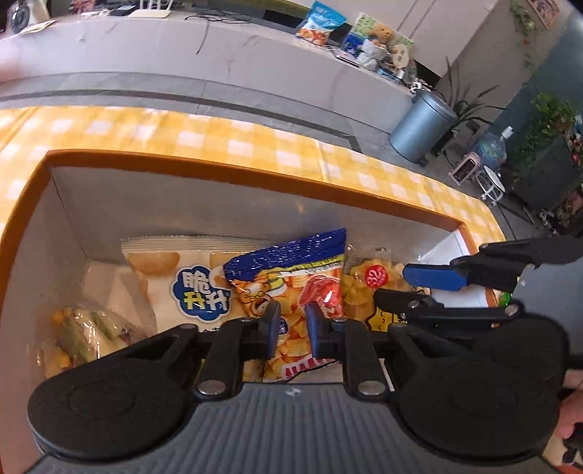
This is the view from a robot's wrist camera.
1. Tell me the width of the blue cloud logo located at <190, 288> in the real world.
A. 31.5 centimetres B. 3.6 centimetres C. 7.5 centimetres D. 15.3 centimetres
B. 3.6 centimetres
